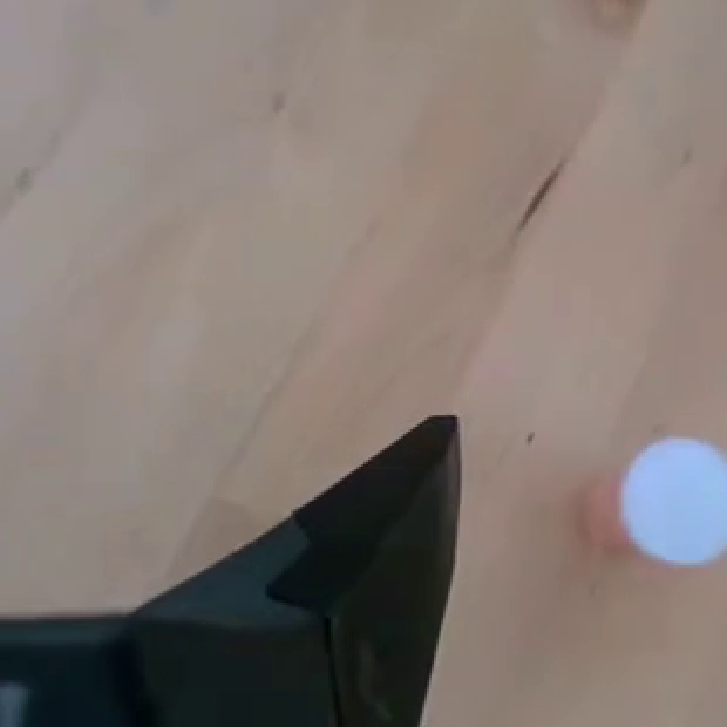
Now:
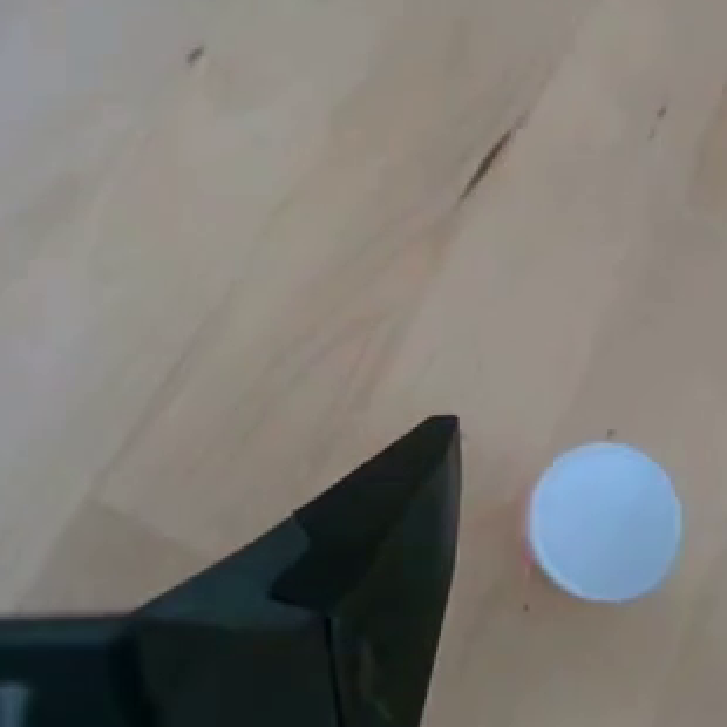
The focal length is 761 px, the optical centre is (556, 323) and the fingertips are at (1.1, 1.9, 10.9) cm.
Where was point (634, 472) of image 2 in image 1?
[703, 462]
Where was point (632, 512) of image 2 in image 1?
[704, 495]
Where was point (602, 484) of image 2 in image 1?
[677, 473]
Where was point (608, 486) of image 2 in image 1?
[682, 475]
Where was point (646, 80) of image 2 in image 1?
[675, 119]
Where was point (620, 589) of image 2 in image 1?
[680, 570]
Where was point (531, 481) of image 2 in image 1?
[614, 469]
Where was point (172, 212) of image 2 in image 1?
[265, 246]
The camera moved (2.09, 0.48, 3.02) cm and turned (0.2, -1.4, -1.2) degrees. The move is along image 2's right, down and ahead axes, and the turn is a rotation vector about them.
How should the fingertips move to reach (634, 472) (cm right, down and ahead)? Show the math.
Match in image 1: (703, 462)
Lens distortion: small
With the camera's turn undone = (703, 462) rotated by (-0.2, 1.4, 1.2) degrees = (719, 469)
Shift in x = 719 - 634 = 85 px
Pixels from centre = 719 - 556 = 163 px
Depth = (focal length * move right - pixels from centre * move ahead) / shift = (761 * 2.09 - 163 * 3.02) / 85 = (1590.49 - 492.26) / 85 = 1098.23 / 85 = 12.9 cm
Right of the camera = (x - centre x) * depth / focal length = (634 - 556) * 12.9 / 761 = 1.3 cm
Down from the camera = (y - centre y) * depth / focal length = (472 - 323) * 12.9 / 761 = 2.5 cm
Offset = (right, down, depth) - fingertips = (1.3, 2.5, 12.9) - (1.1, 1.9, 10.9) = (0.2, 0.6, 2.0) cm
Between the fingers? no
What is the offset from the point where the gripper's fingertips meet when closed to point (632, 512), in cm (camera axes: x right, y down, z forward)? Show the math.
Match in image 1: (704, 495)
Lens distortion: small
With the camera's turn undone = (704, 495) rotated by (-0.2, 1.4, 1.2) degrees = (720, 502)
Shift in x = 720 - 632 = 88 px
Pixels from centre = 720 - 556 = 164 px
Depth = (focal length * move right - pixels from centre * move ahead) / shift = (761 * 2.09 - 164 * 3.02) / 88 = (1590.49 - 495.28) / 88 = 1095.21 / 88 = 12.4 cm
Right of the camera = (x - centre x) * depth / focal length = (632 - 556) * 12.4 / 761 = 1.2 cm
Down from the camera = (y - centre y) * depth / focal length = (512 - 323) * 12.4 / 761 = 3.1 cm
Offset = (right, down, depth) - fingertips = (1.2, 3.1, 12.4) - (1.1, 1.9, 10.9) = (0.1, 1.2, 1.5) cm
Between the fingers? maybe
